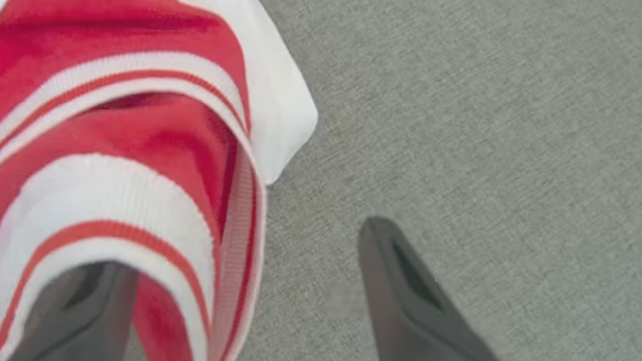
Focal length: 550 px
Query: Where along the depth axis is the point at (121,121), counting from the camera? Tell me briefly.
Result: Roughly 112 mm.
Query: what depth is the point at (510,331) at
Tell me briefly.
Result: About 207 mm from the camera.
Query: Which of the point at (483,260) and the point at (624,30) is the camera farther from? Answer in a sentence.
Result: The point at (624,30) is farther.
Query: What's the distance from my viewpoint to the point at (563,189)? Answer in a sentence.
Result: I'd estimate 233 mm.
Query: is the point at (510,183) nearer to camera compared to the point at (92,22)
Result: no
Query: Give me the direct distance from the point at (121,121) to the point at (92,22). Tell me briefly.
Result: Best guess: 26 mm.
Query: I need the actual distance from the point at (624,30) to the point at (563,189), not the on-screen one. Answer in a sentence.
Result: That's roughly 87 mm.
